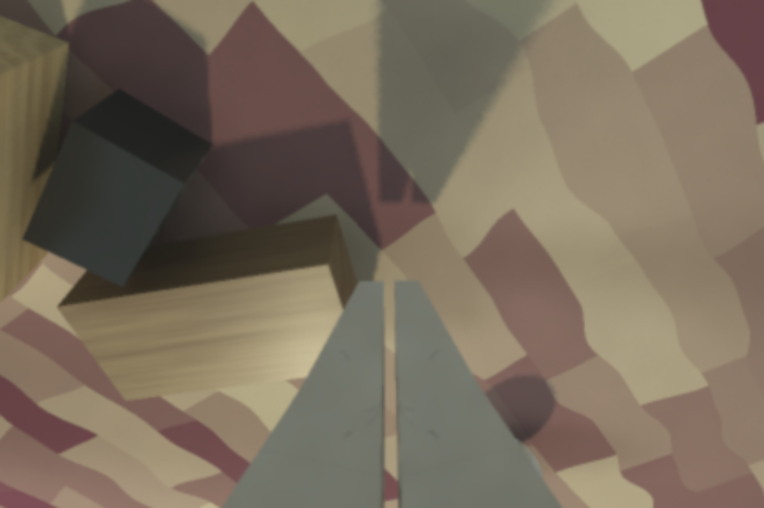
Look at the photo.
lateral move to align with the block at column 115, row 187: Left by 58 millimeters.
jaw tips to the spot at pixel column 601, row 303 forward along the gripper's pointing direction: 18 millimeters.
gripper tip distance to the block at column 217, row 310: 42 millimeters.
end effector tip to the spot at pixel column 550, row 422 distance: 95 millimeters.
depth to the block at column 115, row 187: 105 millimeters.
